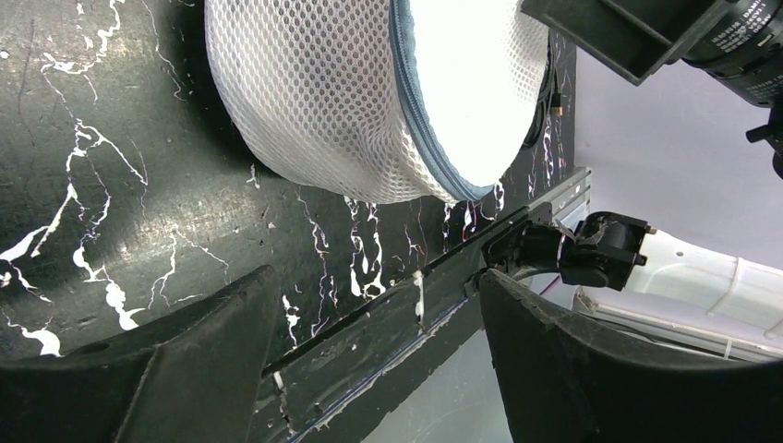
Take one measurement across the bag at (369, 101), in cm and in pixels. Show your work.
True size ≈ 18.9 cm
Opposite edges: (223, 101), (536, 101)
Size in the image = 536 - 223 = 313 px
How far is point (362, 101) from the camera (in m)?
0.171
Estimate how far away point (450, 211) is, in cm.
42.7
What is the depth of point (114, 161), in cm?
19.8
